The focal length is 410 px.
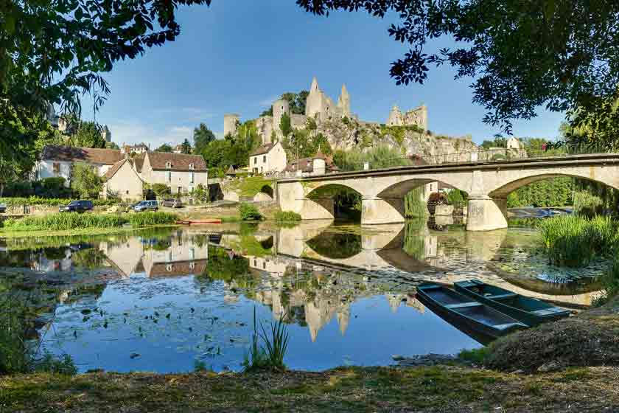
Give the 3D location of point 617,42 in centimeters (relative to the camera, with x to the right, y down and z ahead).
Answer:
(399, -212, 533)

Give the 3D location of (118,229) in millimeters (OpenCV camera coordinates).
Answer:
(-14183, 1722, 30578)

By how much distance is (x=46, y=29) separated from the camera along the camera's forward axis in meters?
3.39

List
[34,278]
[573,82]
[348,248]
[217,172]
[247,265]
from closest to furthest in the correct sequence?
1. [573,82]
2. [34,278]
3. [247,265]
4. [348,248]
5. [217,172]

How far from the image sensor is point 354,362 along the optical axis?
6688mm

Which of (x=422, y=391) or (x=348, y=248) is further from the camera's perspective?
(x=348, y=248)

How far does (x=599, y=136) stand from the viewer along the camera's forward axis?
6934mm

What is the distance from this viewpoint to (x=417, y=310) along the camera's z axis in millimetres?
9875

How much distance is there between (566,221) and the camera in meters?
17.9

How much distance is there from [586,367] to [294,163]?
52696 millimetres

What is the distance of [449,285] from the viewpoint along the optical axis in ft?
40.1

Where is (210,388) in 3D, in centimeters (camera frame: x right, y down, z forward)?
(-108, 197, 448)

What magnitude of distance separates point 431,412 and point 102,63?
4126 millimetres

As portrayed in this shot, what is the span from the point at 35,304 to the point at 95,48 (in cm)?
872

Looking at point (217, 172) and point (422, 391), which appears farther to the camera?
point (217, 172)

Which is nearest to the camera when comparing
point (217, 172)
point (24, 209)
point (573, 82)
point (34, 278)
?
point (573, 82)

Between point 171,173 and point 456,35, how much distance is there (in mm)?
54248

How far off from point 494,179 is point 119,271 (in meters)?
25.3

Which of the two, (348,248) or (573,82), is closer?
(573,82)

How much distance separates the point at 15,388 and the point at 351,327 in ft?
19.1

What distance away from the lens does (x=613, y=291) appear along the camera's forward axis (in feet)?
28.6

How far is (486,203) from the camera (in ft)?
101

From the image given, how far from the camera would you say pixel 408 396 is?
4102mm
